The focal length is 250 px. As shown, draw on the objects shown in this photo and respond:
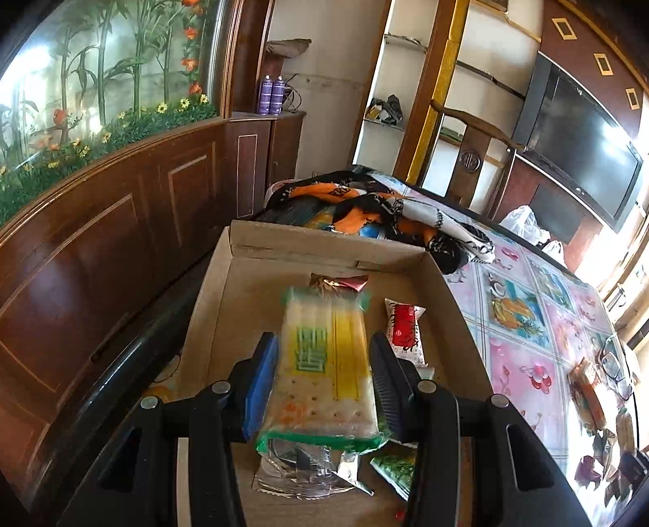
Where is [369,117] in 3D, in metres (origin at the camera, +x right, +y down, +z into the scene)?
(0.233, -0.757, 1.134)

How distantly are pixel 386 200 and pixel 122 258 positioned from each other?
0.89 metres

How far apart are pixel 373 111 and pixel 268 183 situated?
704mm

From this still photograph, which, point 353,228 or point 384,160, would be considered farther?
point 384,160

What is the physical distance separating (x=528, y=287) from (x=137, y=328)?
53.6 centimetres

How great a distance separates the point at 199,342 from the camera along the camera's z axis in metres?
0.14

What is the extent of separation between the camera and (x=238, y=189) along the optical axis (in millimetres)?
1276

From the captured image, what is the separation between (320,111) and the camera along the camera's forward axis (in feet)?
4.46

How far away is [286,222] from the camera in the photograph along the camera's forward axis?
1.019 ft

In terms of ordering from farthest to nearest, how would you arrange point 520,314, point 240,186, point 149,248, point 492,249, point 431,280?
point 240,186
point 149,248
point 492,249
point 520,314
point 431,280

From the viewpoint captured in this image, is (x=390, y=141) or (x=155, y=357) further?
(x=390, y=141)

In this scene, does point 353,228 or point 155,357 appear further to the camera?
point 353,228

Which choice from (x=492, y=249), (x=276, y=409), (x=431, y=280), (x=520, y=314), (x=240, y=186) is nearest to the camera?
(x=276, y=409)

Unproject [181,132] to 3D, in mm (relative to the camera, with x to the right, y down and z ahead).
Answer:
(-539, -501, 747)

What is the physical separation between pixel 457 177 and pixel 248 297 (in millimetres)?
998

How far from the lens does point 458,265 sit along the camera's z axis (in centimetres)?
29.2

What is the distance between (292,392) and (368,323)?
0.12 m

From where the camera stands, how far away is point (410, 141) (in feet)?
3.91

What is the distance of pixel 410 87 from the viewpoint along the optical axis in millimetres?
1078

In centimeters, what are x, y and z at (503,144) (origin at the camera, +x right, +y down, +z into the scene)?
(105.5, -71.6, 108.6)

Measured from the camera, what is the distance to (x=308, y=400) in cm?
9.7

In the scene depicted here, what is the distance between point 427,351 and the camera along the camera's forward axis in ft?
0.66

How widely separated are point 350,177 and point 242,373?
14.85 inches
